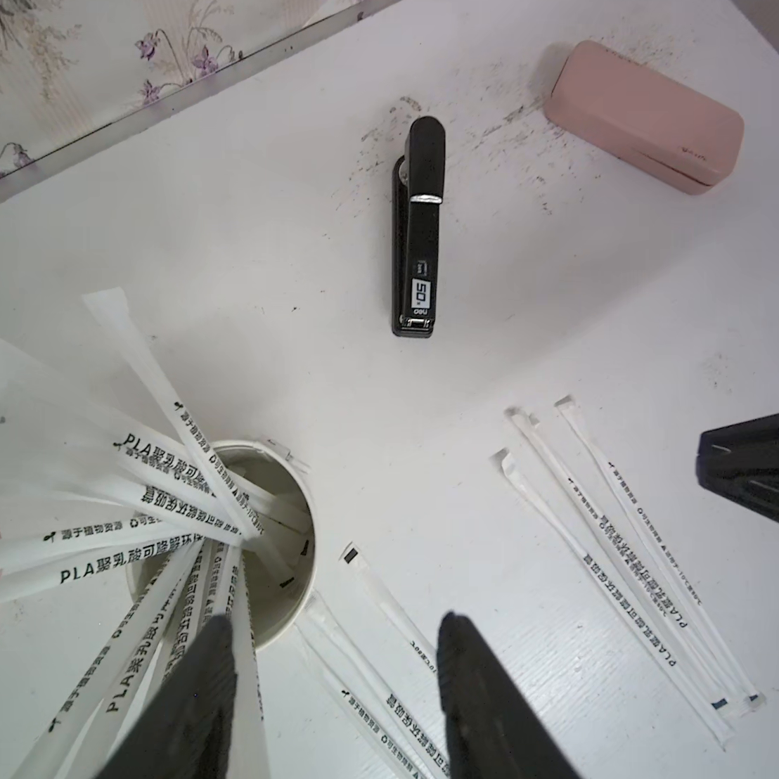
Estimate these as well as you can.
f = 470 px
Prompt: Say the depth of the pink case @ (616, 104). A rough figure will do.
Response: Roughly 16 inches from the viewpoint.

